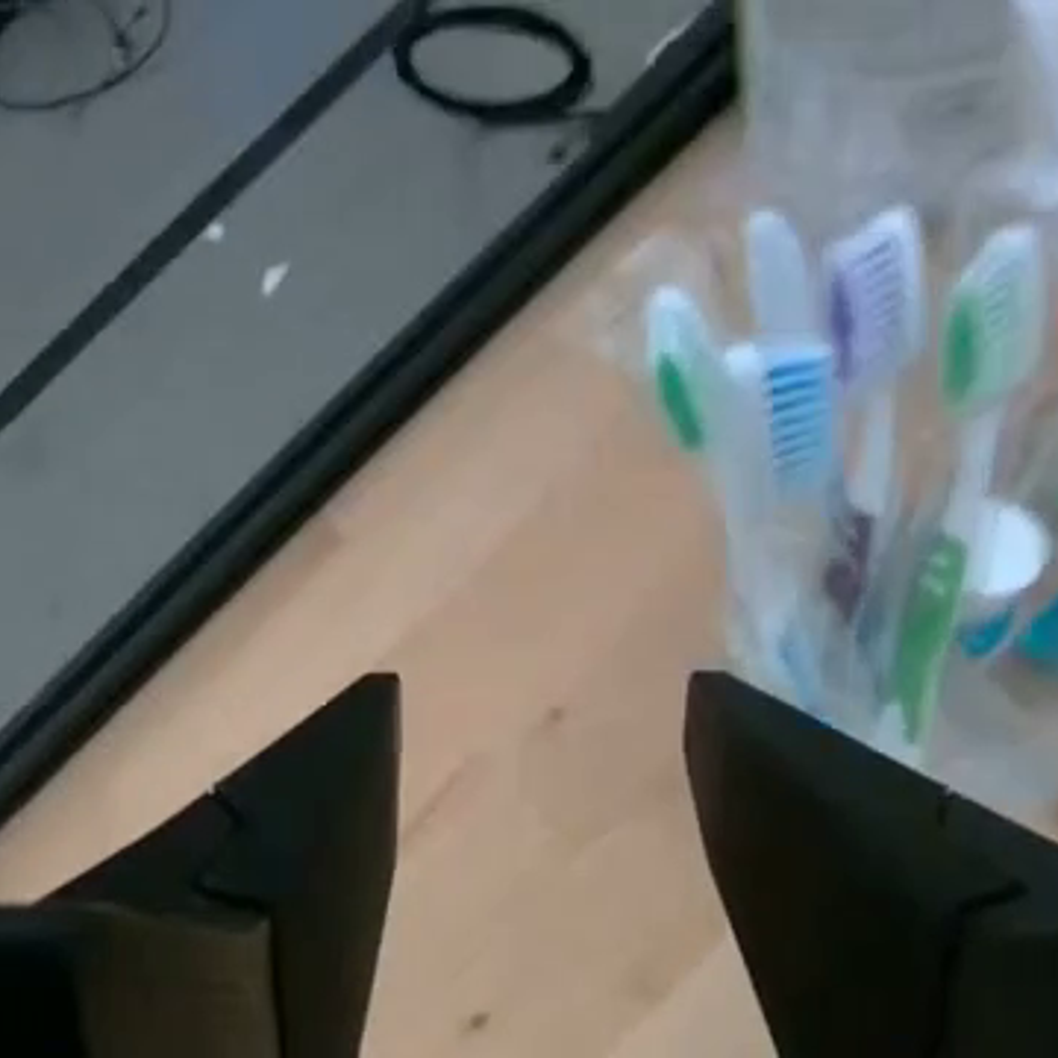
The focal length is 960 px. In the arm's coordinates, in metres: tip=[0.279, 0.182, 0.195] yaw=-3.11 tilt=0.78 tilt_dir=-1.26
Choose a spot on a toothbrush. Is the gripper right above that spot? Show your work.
Toothbrush: at (871, 263)
Spot straight below the gripper: (669, 844)
Offset right in the image ≈ 0.052 m
Offset up in the image ≈ 0.077 m
Image right, in the arm's axes = (cos(yaw), sin(yaw)) = (cos(-3.11), sin(-3.11)) = (-1.000, -0.032)
Image up, in the arm's axes = (-sin(yaw), cos(yaw)) = (0.032, -1.000)
Move = offset right × image right + offset up × image up = 0.052 × (-1.000, -0.032) + 0.077 × (0.032, -1.000) = (-0.050, -0.079) m
Target = tip + move = (0.279, 0.182) + (-0.050, -0.079) = (0.229, 0.103) m
Distance to move = √((-0.050)² + (-0.079)²) = 0.093 m
Lined up (within 0.02 m)? 0.093 ≥ 0.02, so no
